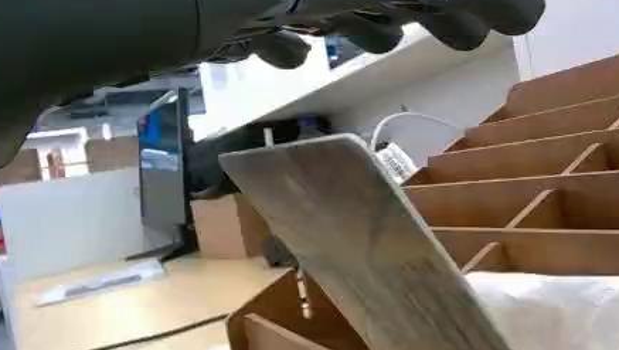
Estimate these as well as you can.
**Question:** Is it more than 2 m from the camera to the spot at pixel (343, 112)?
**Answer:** no

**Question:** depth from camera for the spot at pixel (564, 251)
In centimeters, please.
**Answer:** 13.4 cm

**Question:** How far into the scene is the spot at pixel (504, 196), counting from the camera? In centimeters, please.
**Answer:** 17.8 cm

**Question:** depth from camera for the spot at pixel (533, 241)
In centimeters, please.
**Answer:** 14.2 cm

